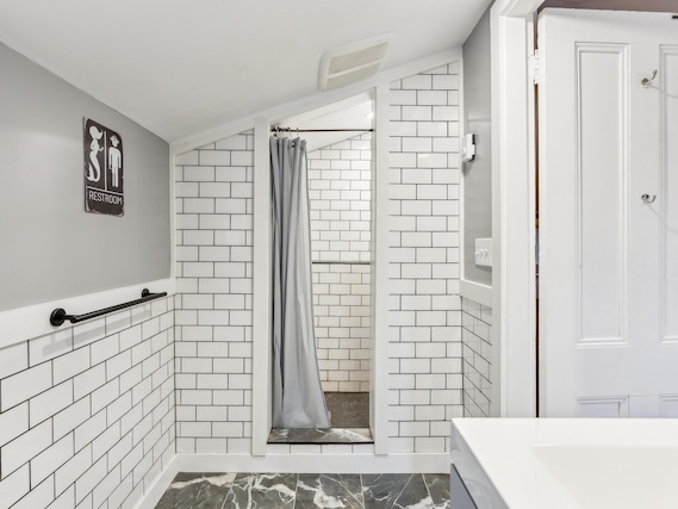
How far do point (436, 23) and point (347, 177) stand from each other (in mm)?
1639

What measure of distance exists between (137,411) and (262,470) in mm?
787

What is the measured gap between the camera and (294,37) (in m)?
1.44

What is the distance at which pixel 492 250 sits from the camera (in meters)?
1.55

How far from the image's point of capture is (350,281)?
3.21m

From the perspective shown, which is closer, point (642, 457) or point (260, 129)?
point (642, 457)

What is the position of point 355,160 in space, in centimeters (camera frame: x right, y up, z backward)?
(13, 78, -330)

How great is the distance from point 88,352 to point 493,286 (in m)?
1.45

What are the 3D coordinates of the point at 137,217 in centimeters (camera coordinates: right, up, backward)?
(-86, 16, -166)

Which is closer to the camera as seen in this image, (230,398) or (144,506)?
(144,506)

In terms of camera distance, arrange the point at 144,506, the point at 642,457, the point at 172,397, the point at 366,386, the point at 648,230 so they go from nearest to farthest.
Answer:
the point at 642,457, the point at 648,230, the point at 144,506, the point at 172,397, the point at 366,386

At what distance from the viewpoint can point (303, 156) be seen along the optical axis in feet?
7.55

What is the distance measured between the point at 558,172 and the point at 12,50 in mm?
1604

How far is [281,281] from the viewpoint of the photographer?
7.56 ft

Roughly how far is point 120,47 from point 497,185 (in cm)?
131

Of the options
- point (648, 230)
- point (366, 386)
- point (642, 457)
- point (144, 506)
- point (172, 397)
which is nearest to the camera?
point (642, 457)

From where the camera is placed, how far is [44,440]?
1093 mm

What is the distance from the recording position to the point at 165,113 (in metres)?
1.68

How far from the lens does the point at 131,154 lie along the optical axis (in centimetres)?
163

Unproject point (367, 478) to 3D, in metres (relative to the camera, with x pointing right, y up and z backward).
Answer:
(0.14, -1.16, -2.07)

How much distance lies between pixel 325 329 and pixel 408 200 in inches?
59.1

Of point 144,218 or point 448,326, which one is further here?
point 448,326

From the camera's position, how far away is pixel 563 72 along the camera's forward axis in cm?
134
